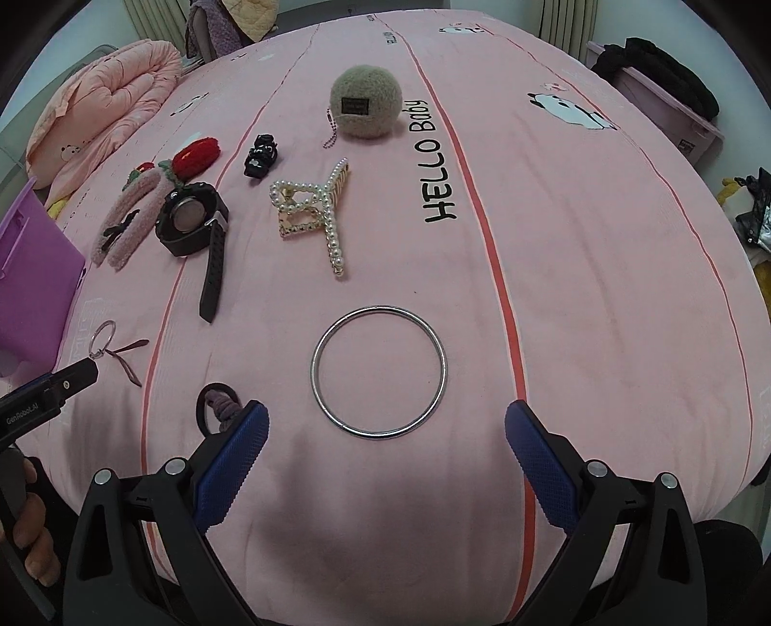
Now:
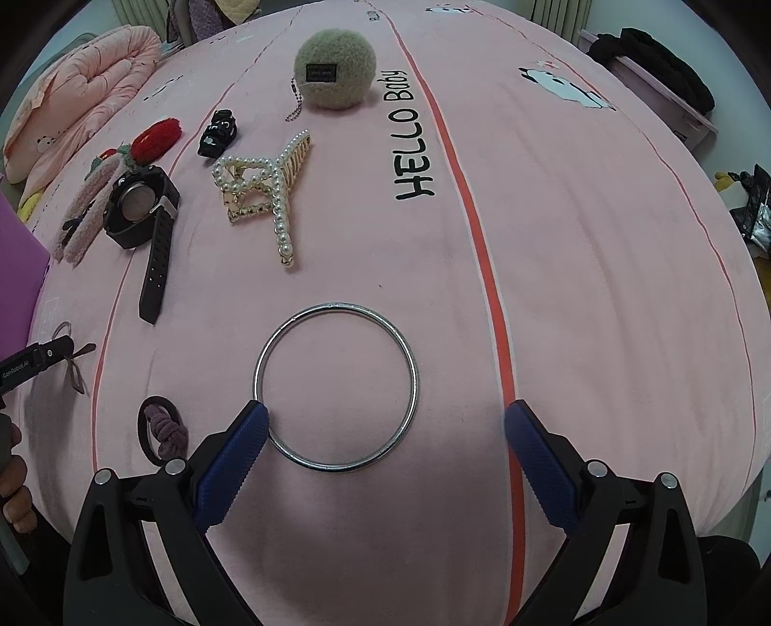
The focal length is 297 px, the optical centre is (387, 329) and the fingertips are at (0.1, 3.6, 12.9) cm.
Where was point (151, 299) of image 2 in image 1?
[210, 300]
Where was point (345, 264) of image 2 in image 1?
[386, 274]
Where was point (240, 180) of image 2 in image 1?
[291, 202]
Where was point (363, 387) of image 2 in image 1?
[403, 371]
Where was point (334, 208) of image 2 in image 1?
[374, 228]
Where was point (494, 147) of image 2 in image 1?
[505, 174]
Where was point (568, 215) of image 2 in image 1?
[569, 233]
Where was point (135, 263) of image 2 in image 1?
[189, 269]
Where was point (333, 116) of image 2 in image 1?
[366, 145]
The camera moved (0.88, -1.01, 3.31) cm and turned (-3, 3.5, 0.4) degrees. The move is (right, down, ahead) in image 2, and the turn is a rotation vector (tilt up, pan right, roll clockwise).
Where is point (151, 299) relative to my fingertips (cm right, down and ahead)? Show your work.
Same point in image 1: (210, 300)
Lens distortion: too large to triangulate
Estimated depth ≈ 13.9 cm
Right of the camera ≈ -14.5 cm
Down from the camera ≈ -1.8 cm
Offset = (right, down, depth) - fingertips = (-14.5, -1.8, 13.9) - (0.1, 3.6, 12.9) = (-14.6, -5.4, 1.0) cm
Between the fingers? no
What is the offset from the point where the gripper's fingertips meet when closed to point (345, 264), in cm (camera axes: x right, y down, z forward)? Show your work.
Same point in image 1: (386, 274)
Lens distortion: small
Without the rotation = (386, 274) rotated by (3, -3.5, -0.4) degrees = (367, 258)
Shift in x = 367 - 345 = 22 px
Pixels from centre = 367 - 387 = -20 px
Depth = (focal length * move right - pixels from centre * move ahead) / shift = (297 * 0.88 - (-20) * 3.31) / 22 = (261.36 - (-66.2)) / 22 = 327.56 / 22 = 14.9 cm
Right of the camera = (x - centre x) * depth / focal length = (345 - 387) * 14.9 / 297 = -2.1 cm
Down from the camera = (y - centre y) * depth / focal length = (264 - 329) * 14.9 / 297 = -3.3 cm
Offset = (right, down, depth) - fingertips = (-2.1, -3.3, 14.9) - (0.1, 3.6, 12.9) = (-2.2, -6.9, 2.0) cm
Between the fingers? no
